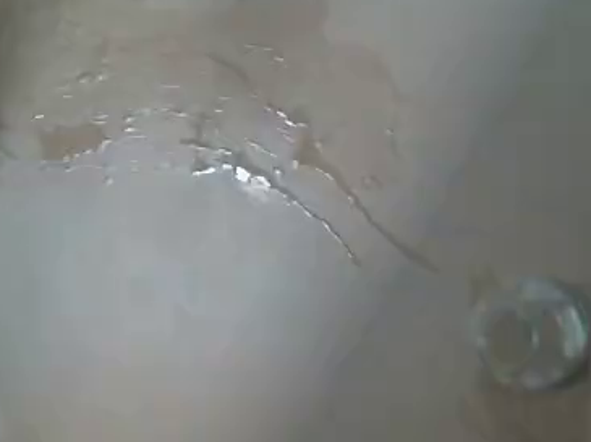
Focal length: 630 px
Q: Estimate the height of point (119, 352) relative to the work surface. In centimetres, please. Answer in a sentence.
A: Relative to the work surface, the height of point (119, 352) is 0.0 centimeters.
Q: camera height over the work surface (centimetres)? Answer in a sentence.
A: The camera is 53.0 centimeters above the work surface.
